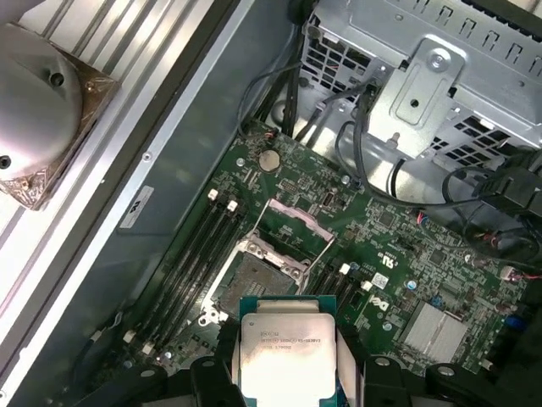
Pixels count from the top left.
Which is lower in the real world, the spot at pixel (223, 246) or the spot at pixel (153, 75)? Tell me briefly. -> The one that's lower is the spot at pixel (153, 75).
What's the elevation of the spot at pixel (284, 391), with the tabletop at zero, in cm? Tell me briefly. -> The spot at pixel (284, 391) is 17.4 centimeters above the tabletop.
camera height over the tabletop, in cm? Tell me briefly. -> The lens's height over the tabletop is 33.3 centimeters.
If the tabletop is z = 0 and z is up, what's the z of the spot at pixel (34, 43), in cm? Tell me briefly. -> Measured up from the tabletop, the spot at pixel (34, 43) is at 4.3 centimeters.
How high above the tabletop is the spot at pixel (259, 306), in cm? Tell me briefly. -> The spot at pixel (259, 306) is 17.3 centimeters above the tabletop.
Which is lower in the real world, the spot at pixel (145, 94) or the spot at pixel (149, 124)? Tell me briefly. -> The one that's lower is the spot at pixel (145, 94).
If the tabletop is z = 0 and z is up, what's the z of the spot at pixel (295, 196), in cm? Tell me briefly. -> The spot at pixel (295, 196) is 1.6 centimeters above the tabletop.
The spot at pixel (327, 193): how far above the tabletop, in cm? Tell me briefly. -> The spot at pixel (327, 193) is 2.8 centimeters above the tabletop.
